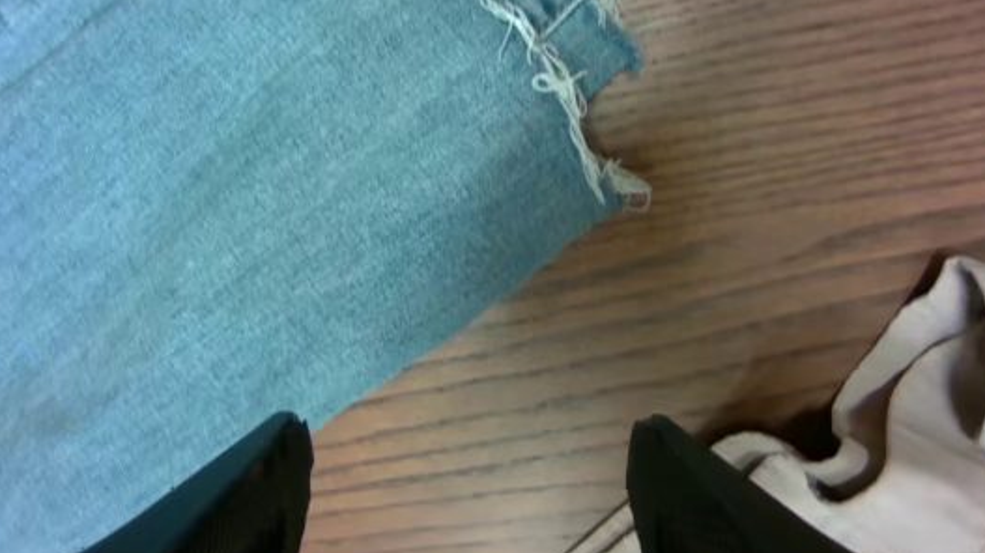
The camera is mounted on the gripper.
- how far is the hand from the denim at (x=230, y=159) at the finger tips
A: 0.100 m
B: 0.143 m
- B: 0.143 m
- how far is the hand from the cream garment at (x=948, y=469) at the finger tips
A: 0.077 m
B: 0.126 m
- B: 0.126 m
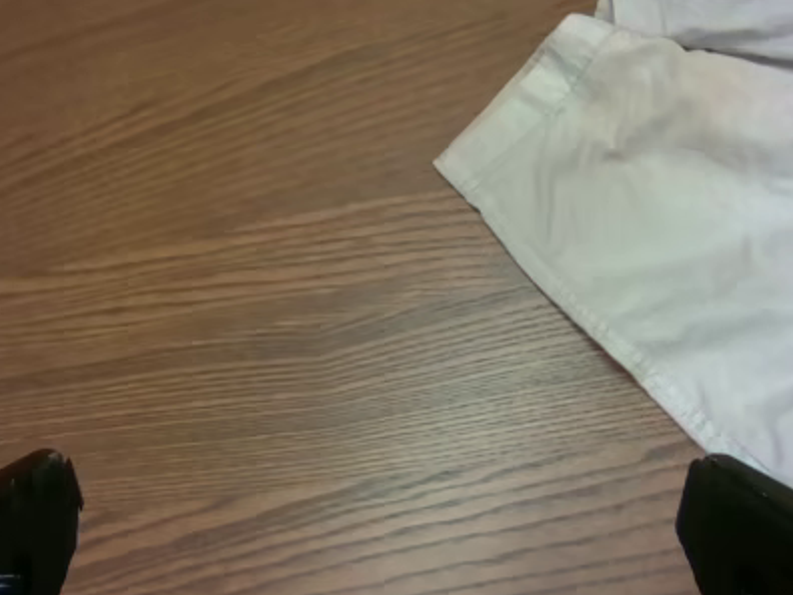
- how far is the hand from the cream garment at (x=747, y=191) at the finger tips
A: 0.618 m
B: 0.322 m
C: 1.186 m
- B: 0.322 m
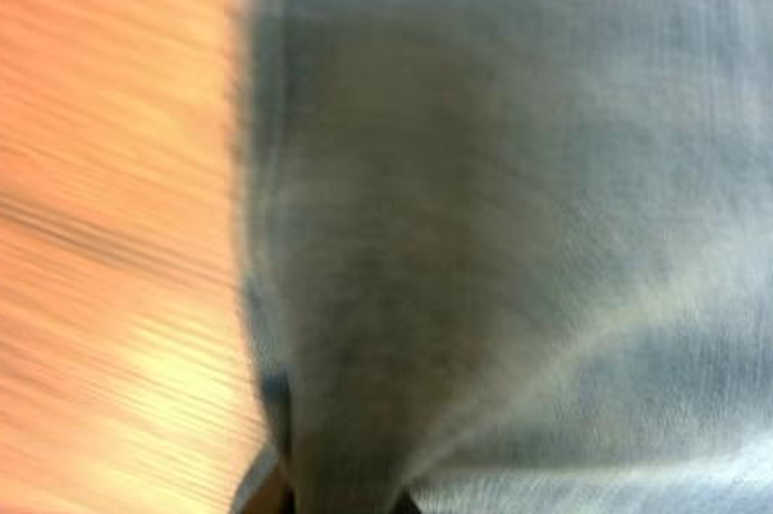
- how far is the hand from the denim at the finger tips
A: 0.089 m
B: 0.047 m
- A: 0.089 m
